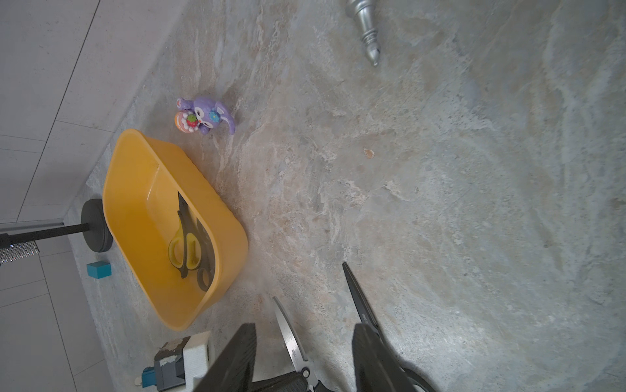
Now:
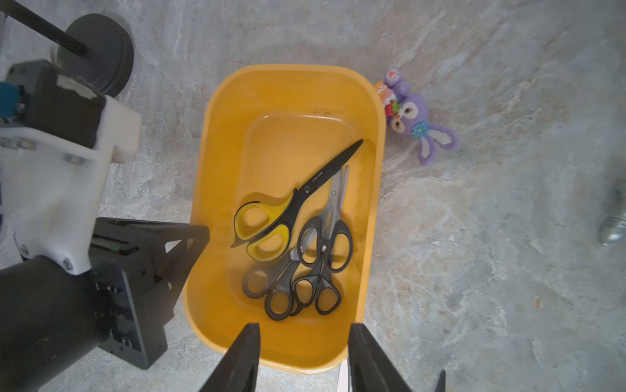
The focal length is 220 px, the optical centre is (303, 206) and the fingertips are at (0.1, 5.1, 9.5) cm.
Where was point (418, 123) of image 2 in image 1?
[209, 114]
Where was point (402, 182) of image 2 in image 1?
[241, 153]
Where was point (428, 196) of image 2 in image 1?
[258, 147]
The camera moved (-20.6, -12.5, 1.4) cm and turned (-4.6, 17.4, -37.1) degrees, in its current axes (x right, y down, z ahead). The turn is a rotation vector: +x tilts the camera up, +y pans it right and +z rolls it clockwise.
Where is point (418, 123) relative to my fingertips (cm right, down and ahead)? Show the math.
Match in image 1: (209, 114)
Lens distortion: small
With the camera's turn undone = (209, 114) rotated by (4.6, -17.4, 37.1) degrees = (218, 8)
Parallax in x = 218 - 418 = -200 px
Pixels from centre = 218 - 303 = -85 px
Depth = (focal length * move right - pixels from centre * move ahead) / parallax = (220 * (-20.6) - (-85) * 1.4) / (-200) = (-4532 - (-119)) / (-200) = -4413 / (-200) = 22.1 cm
Right of the camera ≈ 11.6 cm
Down from the camera ≈ -7.7 cm
Offset = (right, down, depth) - fingertips = (11.6, -7.7, 22.1) - (0.1, 5.1, 9.5) = (11.5, -12.8, 12.6) cm
Between the fingers? no
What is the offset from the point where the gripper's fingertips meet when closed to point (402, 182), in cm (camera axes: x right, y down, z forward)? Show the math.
Match in image 1: (241, 153)
Lens distortion: small
With the camera's turn undone = (241, 153) rotated by (4.6, -17.4, 37.1) degrees = (222, 74)
Parallax in x = 222 - 402 = -180 px
Pixels from centre = 222 - 303 = -81 px
Depth = (focal length * move right - pixels from centre * move ahead) / parallax = (220 * (-20.6) - (-81) * 1.4) / (-180) = (-4532 - (-113.4)) / (-180) = -4418.6 / (-180) = 24.5 cm
Right of the camera ≈ 11.1 cm
Down from the camera ≈ -2.5 cm
Offset = (right, down, depth) - fingertips = (11.1, -2.5, 24.5) - (0.1, 5.1, 9.5) = (11.0, -7.6, 15.0) cm
Between the fingers? no
